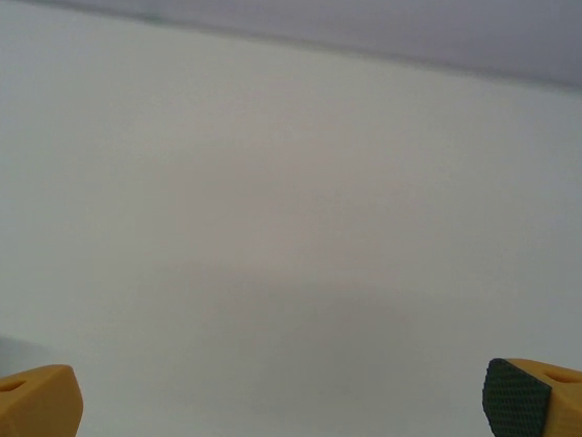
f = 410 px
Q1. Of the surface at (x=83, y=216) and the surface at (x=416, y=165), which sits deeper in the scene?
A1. the surface at (x=416, y=165)

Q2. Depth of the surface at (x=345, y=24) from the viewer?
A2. approximately 0.430 m

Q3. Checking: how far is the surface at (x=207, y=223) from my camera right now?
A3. approximately 0.276 m

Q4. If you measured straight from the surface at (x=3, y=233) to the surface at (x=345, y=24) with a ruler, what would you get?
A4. approximately 0.366 m

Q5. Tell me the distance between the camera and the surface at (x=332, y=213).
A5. approximately 0.296 m

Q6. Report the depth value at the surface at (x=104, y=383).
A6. approximately 0.209 m

